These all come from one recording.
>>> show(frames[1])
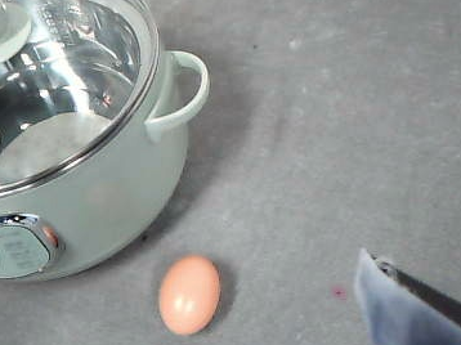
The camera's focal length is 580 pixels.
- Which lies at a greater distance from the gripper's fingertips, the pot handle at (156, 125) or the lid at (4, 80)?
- The lid
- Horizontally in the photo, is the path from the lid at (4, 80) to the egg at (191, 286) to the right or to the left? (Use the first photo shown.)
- Right
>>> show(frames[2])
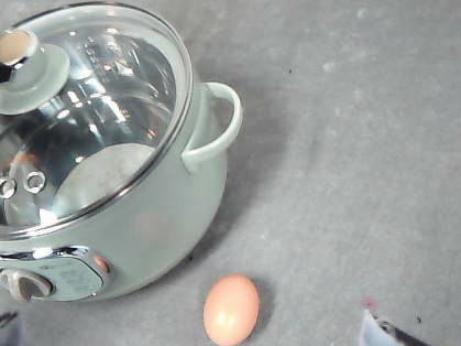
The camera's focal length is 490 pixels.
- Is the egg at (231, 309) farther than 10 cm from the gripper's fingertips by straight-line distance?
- Yep
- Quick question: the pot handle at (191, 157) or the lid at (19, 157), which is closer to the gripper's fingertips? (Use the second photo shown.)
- The pot handle
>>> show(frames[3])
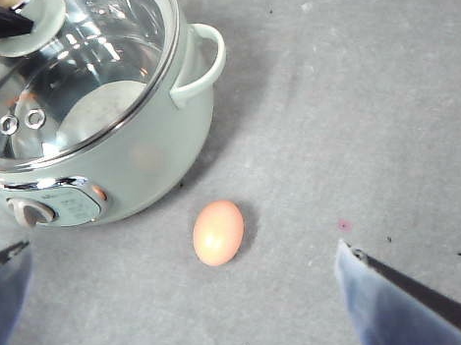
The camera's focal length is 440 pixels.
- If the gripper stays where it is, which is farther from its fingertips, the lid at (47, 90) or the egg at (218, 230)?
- The lid
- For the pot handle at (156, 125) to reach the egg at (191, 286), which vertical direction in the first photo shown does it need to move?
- Down
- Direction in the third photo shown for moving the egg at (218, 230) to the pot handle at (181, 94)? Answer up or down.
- Up
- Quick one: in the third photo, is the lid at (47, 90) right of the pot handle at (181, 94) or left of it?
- Left
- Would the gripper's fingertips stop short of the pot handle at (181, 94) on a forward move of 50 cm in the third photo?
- Nope
